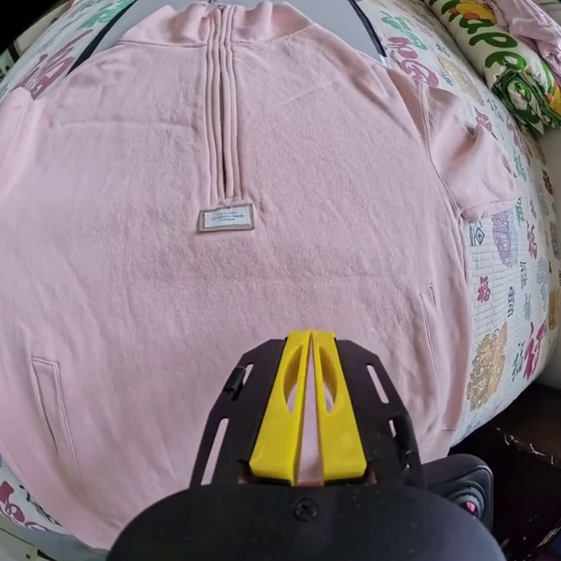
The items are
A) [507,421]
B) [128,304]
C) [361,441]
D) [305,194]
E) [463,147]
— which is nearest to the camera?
[361,441]

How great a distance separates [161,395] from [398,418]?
16.6 centimetres

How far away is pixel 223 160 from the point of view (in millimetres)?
171

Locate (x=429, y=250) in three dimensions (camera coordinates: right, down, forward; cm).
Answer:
(15.8, -4.0, 21.9)

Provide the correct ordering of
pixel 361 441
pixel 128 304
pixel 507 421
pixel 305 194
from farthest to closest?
1. pixel 507 421
2. pixel 305 194
3. pixel 128 304
4. pixel 361 441

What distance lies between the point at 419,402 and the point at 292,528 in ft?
0.784

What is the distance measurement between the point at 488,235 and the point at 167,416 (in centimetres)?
49.2

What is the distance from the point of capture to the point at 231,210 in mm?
165

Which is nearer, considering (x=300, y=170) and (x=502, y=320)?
(x=300, y=170)

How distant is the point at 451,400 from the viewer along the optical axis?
0.750 feet

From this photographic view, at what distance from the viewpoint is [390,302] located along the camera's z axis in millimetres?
199

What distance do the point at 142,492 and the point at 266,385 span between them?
20.1cm

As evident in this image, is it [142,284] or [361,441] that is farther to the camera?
[142,284]

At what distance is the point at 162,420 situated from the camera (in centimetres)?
15.0

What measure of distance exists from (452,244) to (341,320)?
181mm

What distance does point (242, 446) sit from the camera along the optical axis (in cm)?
5.9

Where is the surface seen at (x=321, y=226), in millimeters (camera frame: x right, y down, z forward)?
(32, -44, 185)

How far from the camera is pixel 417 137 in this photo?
0.225 meters

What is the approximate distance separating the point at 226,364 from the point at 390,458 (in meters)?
0.139

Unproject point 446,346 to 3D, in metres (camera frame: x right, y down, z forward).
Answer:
(0.199, 0.072, 0.225)

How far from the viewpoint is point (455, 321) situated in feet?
0.767

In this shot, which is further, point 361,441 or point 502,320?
point 502,320

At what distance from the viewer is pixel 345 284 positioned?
0.189 m
